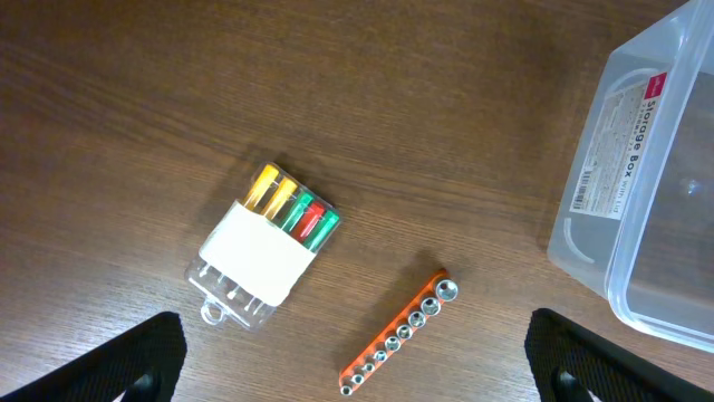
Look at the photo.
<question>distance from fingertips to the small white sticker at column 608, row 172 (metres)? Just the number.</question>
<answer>0.194</answer>
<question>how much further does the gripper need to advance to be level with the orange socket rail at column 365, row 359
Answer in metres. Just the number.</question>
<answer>0.123</answer>
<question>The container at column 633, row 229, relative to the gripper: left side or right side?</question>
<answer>right</answer>
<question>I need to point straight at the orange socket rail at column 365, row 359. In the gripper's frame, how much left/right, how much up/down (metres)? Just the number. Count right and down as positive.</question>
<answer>(0.006, 0.155)</answer>
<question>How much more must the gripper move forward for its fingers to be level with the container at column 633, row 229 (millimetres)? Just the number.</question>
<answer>81</answer>
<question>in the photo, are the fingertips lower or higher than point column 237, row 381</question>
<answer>higher</answer>
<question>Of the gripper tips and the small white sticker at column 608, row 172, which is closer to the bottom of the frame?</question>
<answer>the gripper tips</answer>
